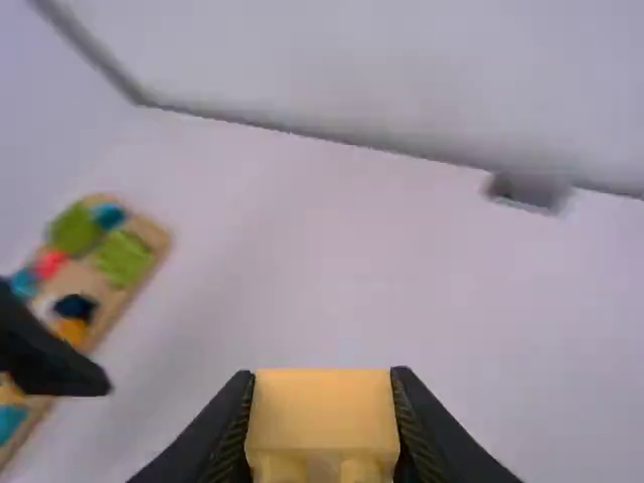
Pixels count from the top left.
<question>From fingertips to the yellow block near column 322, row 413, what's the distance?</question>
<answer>Around 11 mm.</answer>
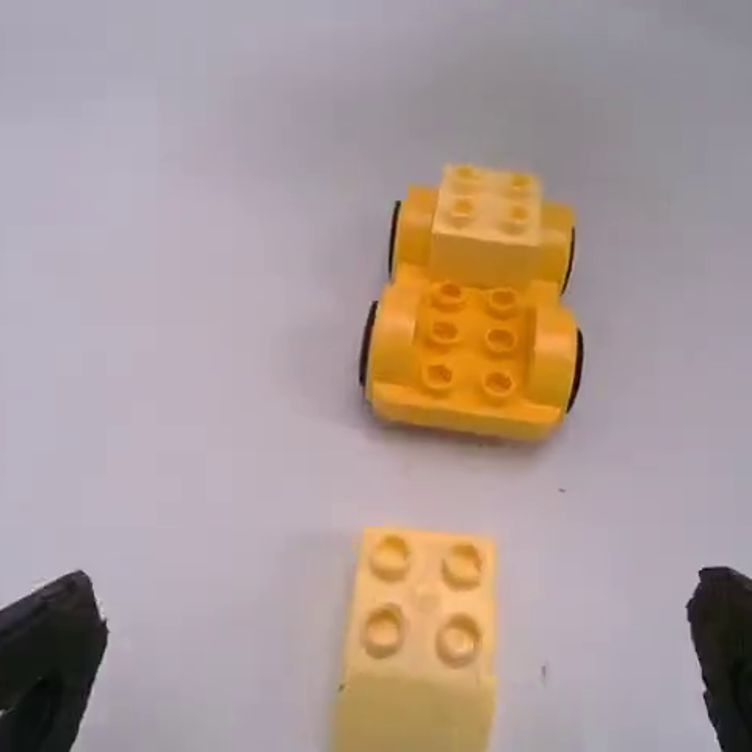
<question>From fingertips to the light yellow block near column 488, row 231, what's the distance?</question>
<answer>Around 116 mm.</answer>
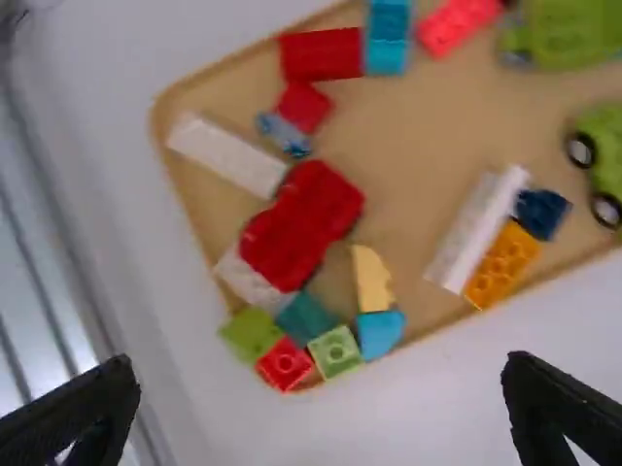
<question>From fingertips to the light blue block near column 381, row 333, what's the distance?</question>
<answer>Around 181 mm.</answer>
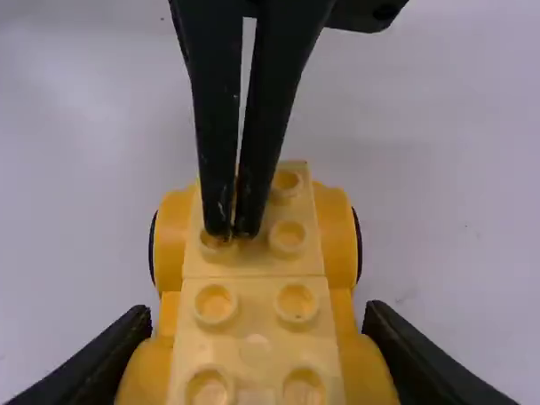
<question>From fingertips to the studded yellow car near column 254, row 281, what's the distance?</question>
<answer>Around 29 mm.</answer>
